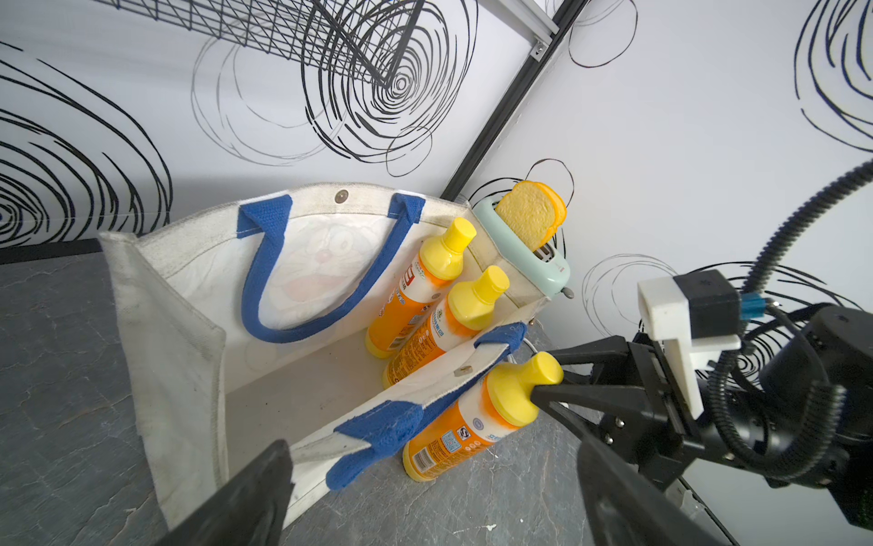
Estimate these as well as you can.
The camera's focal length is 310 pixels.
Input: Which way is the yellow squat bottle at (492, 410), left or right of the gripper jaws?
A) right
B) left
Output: A) right
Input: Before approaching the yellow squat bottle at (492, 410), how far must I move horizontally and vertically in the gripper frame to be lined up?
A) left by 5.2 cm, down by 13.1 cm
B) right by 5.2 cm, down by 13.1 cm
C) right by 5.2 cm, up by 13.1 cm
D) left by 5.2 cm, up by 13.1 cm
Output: B) right by 5.2 cm, down by 13.1 cm
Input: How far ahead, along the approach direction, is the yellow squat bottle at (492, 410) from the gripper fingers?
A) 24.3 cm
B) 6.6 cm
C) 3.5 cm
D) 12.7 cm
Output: D) 12.7 cm
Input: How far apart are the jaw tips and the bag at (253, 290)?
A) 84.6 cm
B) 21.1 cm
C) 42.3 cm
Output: B) 21.1 cm
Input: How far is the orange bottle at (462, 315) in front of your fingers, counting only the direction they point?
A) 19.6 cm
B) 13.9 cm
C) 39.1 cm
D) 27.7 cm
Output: A) 19.6 cm
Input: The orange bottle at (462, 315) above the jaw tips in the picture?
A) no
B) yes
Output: B) yes
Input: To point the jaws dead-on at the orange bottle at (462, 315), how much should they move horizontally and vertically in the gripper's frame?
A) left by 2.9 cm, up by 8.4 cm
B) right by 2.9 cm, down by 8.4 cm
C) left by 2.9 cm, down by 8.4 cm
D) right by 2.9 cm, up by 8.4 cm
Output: B) right by 2.9 cm, down by 8.4 cm
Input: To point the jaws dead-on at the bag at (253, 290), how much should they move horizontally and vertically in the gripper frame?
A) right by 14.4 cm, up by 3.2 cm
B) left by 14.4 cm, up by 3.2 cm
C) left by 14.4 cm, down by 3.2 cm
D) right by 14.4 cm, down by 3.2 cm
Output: C) left by 14.4 cm, down by 3.2 cm
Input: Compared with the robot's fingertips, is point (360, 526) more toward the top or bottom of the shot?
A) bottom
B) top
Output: A) bottom
